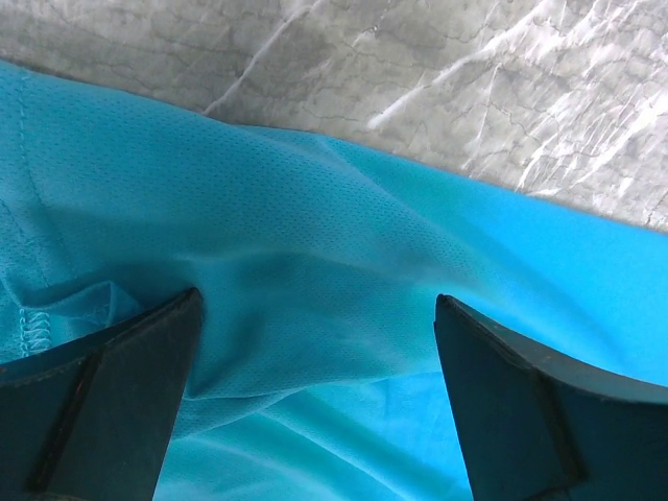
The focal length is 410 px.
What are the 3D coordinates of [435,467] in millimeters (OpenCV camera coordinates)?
(69, 142, 270)

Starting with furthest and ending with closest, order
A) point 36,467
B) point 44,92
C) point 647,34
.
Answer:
point 647,34 → point 44,92 → point 36,467

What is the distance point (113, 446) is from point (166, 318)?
1.47 inches

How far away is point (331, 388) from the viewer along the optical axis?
0.21m

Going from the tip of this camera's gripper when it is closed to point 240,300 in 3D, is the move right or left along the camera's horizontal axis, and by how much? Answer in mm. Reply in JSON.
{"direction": "left", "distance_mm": 31}

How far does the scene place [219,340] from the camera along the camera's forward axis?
16.6cm

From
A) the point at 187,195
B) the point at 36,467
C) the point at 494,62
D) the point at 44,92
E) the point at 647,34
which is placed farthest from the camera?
the point at 647,34

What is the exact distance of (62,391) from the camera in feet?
0.24

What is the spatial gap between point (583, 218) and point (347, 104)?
147 millimetres

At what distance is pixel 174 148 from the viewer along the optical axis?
0.12m

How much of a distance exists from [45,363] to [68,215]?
61 mm

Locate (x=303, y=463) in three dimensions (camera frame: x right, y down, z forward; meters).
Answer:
(-0.016, 0.114, 0.220)

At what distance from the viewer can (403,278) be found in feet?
0.59

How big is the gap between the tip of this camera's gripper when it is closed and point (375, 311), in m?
0.04

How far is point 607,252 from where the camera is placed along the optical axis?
23.2cm

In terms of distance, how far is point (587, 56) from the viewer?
0.548 feet

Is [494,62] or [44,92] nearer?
[44,92]

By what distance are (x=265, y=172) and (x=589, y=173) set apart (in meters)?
0.16

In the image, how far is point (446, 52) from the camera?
0.14 metres

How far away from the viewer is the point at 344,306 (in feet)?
0.58

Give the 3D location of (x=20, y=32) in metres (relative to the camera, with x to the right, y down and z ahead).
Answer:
(-0.078, -0.055, 0.102)

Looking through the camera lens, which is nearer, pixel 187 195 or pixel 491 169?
pixel 187 195

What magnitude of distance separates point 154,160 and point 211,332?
0.07 metres

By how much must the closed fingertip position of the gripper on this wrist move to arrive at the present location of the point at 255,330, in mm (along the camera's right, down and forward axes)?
(-26, 14, 20)

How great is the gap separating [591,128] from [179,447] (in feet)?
0.79

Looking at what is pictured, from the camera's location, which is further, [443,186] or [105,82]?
[443,186]

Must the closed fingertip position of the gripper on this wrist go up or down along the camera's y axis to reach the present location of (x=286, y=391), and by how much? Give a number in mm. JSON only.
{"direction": "down", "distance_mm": 44}
